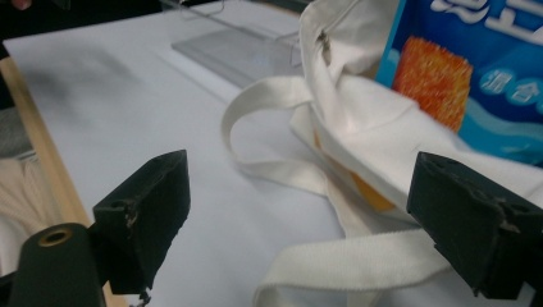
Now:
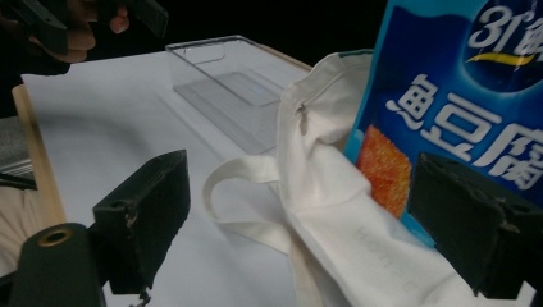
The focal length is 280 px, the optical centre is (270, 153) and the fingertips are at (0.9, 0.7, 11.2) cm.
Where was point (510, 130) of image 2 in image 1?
out of view
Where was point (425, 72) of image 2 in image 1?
out of view
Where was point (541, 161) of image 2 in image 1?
out of view
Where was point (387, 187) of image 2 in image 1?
[437, 104]
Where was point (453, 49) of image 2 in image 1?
out of view
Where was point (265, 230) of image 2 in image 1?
[295, 171]
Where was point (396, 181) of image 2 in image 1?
[450, 93]
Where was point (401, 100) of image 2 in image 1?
out of view
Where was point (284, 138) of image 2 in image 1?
[309, 64]
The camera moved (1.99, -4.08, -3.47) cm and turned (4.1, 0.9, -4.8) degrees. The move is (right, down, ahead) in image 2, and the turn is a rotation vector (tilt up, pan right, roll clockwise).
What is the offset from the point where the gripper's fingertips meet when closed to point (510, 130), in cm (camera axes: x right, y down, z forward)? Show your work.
Match in image 1: out of view, so can't triangulate
Depth ~ 17.5 cm
Right of the camera = (x - centre x) * depth / focal length = (510 - 270) * 17.5 / 280 = 15.0 cm
Down from the camera = (y - centre y) * depth / focal length = (130 - 153) * 17.5 / 280 = -1.4 cm
From the fingertips = (right, down, depth) - fingertips = (15.0, -1.4, 17.5) - (0.9, 0.7, 11.2) = (14.1, -2.1, 6.3) cm
If I closed now, would that point be between the fingertips? no
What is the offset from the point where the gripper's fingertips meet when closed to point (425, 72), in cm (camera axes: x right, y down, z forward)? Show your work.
Match in image 1: out of view, so can't triangulate
Depth ~ 20.8 cm
Right of the camera = (x - centre x) * depth / focal length = (425 - 270) * 20.8 / 280 = 11.5 cm
Down from the camera = (y - centre y) * depth / focal length = (72 - 153) * 20.8 / 280 = -6.0 cm
From the fingertips = (right, down, depth) - fingertips = (11.5, -6.0, 20.8) - (0.9, 0.7, 11.2) = (10.6, -6.7, 9.6) cm
If I closed now, would that point be between the fingertips? no
